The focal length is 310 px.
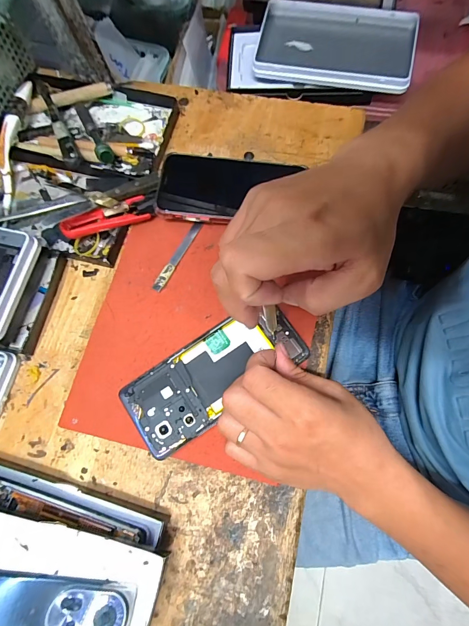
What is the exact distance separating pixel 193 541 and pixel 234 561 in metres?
0.037

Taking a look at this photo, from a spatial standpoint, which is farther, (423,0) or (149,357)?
(423,0)

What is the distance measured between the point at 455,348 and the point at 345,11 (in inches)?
16.30

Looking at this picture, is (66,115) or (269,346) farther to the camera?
(66,115)

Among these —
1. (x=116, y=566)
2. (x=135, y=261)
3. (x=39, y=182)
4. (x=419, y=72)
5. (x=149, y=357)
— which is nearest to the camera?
(x=116, y=566)

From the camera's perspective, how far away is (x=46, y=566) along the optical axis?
8.88 inches

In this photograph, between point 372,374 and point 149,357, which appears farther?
point 372,374

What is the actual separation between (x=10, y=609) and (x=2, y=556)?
3.6 cm

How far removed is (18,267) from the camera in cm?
30.6

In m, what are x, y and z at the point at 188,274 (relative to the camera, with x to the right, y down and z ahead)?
(-0.041, -0.031, 0.322)

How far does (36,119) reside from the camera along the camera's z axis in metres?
0.410

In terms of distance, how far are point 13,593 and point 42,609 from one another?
2.6 centimetres

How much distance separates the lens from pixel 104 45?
0.560m

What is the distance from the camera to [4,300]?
0.973 ft

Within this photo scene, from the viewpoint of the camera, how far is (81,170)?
368 millimetres

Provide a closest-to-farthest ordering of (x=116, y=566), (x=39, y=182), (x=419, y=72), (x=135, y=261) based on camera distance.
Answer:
(x=116, y=566)
(x=135, y=261)
(x=39, y=182)
(x=419, y=72)

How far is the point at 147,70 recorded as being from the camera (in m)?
0.566

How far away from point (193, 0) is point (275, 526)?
0.738m

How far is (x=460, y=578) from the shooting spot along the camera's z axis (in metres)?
0.197

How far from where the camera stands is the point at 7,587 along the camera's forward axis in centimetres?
21.8

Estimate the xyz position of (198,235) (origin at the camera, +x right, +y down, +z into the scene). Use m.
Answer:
(-0.032, -0.071, 0.335)

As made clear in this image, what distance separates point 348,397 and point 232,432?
93 millimetres

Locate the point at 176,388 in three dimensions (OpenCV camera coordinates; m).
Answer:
(-0.048, 0.071, 0.276)
